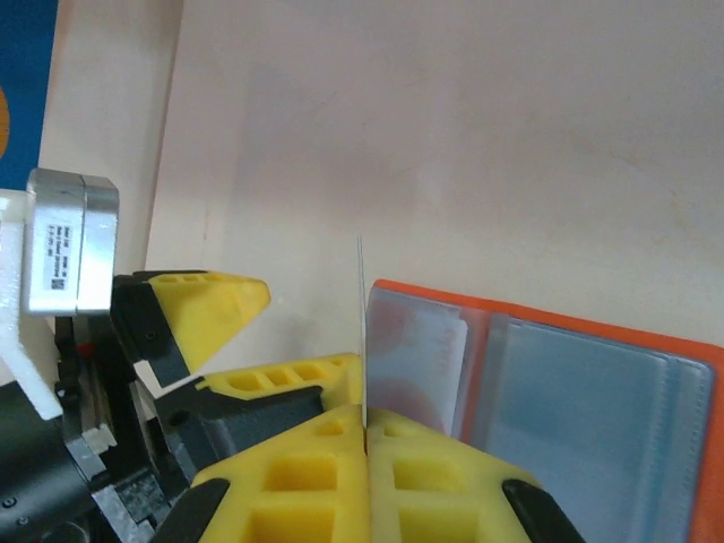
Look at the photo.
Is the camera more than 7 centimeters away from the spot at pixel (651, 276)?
yes
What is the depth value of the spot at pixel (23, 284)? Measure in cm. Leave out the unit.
13.2
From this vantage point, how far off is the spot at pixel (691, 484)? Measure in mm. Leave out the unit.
120
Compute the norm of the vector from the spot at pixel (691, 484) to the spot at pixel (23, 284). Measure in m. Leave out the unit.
0.199
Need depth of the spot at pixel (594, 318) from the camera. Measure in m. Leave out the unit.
0.150
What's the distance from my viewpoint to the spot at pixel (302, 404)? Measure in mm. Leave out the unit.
138
